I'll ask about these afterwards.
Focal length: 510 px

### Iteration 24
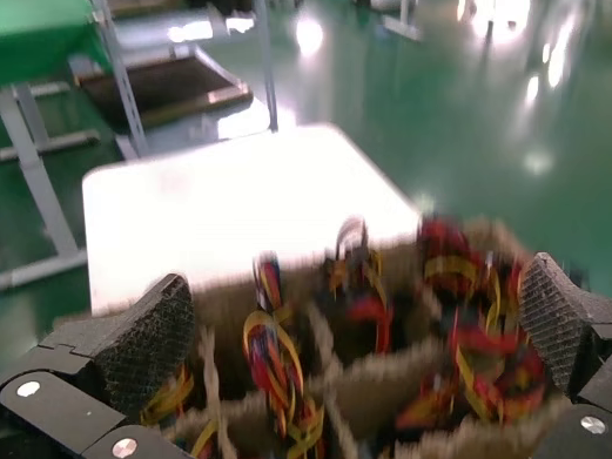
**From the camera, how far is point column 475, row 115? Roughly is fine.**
235 centimeters or so.

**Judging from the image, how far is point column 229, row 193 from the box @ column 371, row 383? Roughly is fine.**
~69 centimeters


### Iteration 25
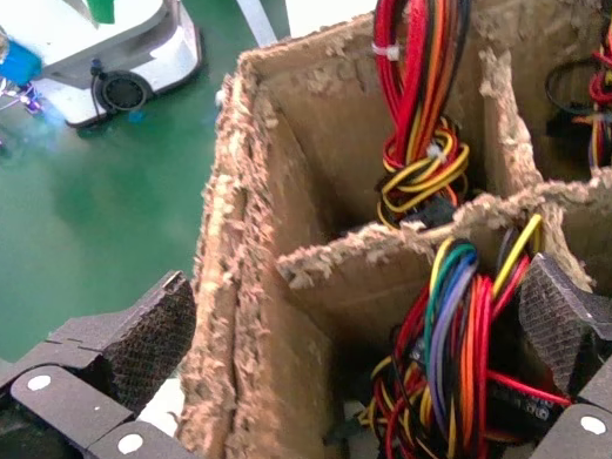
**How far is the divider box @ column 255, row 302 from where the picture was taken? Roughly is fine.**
Maybe 18 centimeters.


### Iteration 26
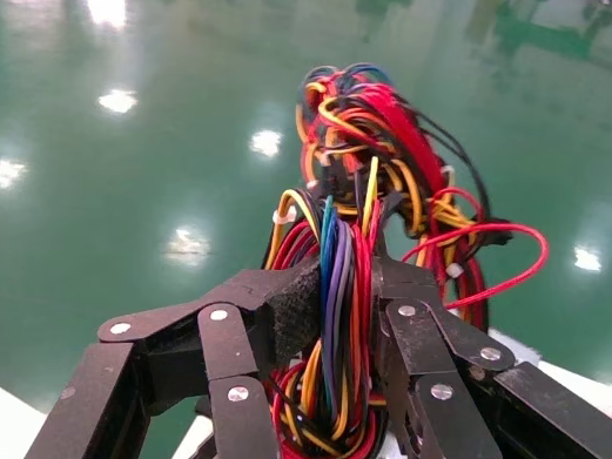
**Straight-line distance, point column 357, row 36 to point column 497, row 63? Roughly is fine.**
About 88 centimeters.

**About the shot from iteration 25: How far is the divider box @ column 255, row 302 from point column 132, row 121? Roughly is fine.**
Around 187 centimeters.

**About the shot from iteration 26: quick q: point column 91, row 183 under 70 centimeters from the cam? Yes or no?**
No.

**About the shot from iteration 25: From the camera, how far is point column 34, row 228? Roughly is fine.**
It's 176 centimeters away.

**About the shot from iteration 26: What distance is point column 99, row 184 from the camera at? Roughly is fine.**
Somewhere near 164 centimeters.

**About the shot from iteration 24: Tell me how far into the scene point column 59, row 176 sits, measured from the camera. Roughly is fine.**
Point column 59, row 176 sits about 229 centimeters away.

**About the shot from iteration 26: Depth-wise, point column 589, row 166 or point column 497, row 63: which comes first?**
Point column 589, row 166, it seems.

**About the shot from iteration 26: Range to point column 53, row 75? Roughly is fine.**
The camera is 206 centimeters from point column 53, row 75.

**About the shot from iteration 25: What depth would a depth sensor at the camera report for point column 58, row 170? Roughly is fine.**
Approximately 190 centimeters.

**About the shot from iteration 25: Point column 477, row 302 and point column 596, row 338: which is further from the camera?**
Point column 477, row 302 is further.

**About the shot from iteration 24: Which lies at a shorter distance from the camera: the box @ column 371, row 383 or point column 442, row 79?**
That would be the box @ column 371, row 383.

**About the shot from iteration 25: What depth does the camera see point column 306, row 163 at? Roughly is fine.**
It's 27 centimeters away.

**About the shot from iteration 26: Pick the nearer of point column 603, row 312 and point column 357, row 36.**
Closer: point column 603, row 312

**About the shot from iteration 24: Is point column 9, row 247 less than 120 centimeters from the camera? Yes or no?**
No.

